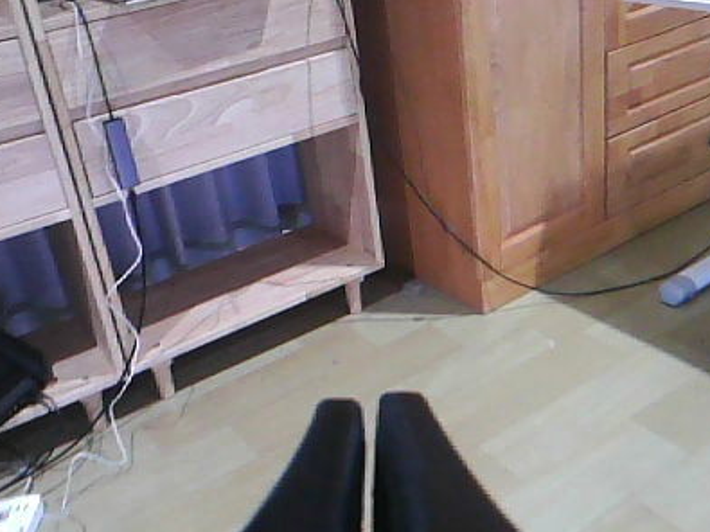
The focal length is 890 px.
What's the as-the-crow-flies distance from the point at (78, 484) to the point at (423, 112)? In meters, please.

0.97 m.

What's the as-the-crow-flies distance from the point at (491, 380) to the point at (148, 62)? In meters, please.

0.86 m.

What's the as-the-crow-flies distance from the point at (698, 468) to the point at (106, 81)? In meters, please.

1.15 m.

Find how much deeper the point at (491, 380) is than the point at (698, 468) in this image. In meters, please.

0.28 m.

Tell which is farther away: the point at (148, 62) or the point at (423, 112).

The point at (423, 112).

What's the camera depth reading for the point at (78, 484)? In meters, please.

1.60 m.

